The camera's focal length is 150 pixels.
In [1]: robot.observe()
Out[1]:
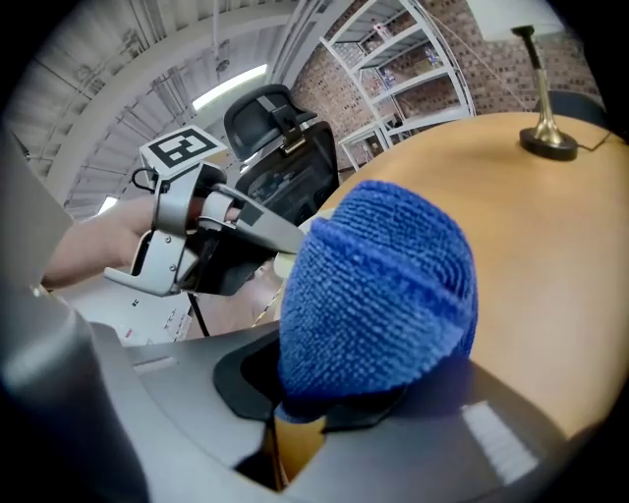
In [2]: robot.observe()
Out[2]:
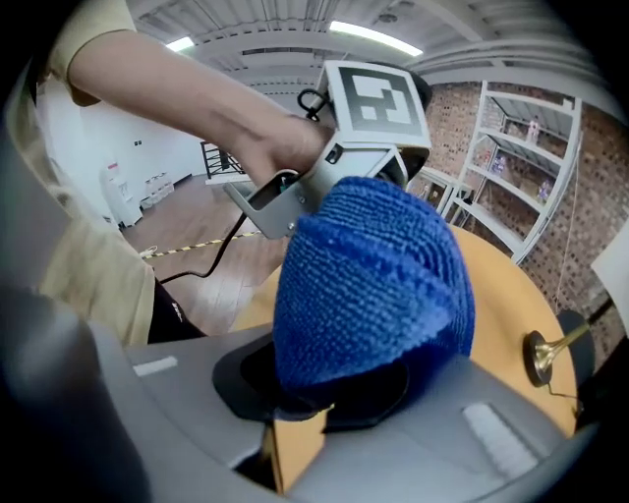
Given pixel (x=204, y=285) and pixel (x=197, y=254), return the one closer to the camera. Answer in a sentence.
The nearer one is pixel (x=204, y=285).

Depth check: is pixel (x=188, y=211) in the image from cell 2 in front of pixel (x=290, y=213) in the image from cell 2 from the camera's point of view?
No.

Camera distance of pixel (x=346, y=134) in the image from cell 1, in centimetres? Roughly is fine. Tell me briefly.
247 cm or so.

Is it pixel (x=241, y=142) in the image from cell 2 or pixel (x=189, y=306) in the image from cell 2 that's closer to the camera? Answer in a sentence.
Pixel (x=241, y=142) in the image from cell 2 is in front.

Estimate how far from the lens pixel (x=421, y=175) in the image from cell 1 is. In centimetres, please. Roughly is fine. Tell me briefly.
Estimated at 25 cm.

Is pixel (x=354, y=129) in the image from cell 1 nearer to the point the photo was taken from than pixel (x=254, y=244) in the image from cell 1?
No.

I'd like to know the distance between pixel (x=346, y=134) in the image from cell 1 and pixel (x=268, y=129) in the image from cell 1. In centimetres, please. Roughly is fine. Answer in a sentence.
It comes to 289 cm.

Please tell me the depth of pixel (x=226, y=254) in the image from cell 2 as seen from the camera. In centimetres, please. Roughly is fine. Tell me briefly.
135 cm from the camera.

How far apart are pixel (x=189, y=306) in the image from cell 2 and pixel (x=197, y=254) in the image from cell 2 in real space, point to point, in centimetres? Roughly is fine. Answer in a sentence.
I'd say 57 cm.

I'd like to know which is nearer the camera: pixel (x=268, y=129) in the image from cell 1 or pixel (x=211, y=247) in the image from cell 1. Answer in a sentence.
That would be pixel (x=211, y=247) in the image from cell 1.

